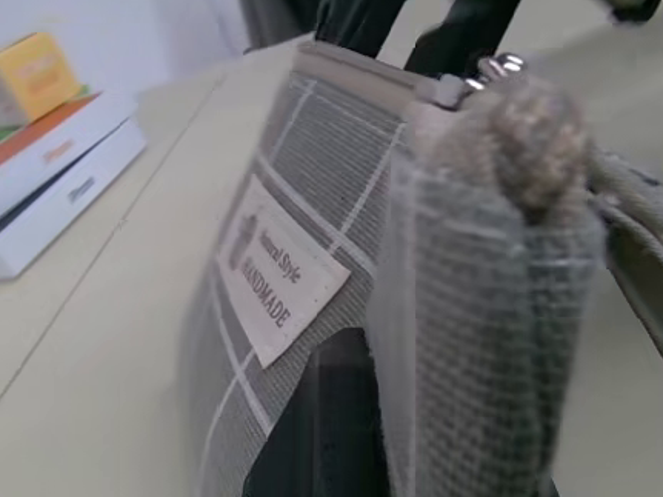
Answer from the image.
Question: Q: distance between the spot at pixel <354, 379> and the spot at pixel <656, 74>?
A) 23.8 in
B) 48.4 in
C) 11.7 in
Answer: C

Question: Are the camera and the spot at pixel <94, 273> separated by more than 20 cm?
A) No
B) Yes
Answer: B

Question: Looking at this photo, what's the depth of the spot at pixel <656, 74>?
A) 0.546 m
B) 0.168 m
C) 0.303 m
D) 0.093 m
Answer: C

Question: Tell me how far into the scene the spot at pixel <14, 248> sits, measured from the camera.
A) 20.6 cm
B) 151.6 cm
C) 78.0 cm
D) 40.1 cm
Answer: D

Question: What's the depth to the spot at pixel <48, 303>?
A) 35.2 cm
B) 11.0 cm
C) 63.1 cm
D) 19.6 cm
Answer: A

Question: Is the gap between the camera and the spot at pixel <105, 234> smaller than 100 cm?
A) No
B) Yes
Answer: B

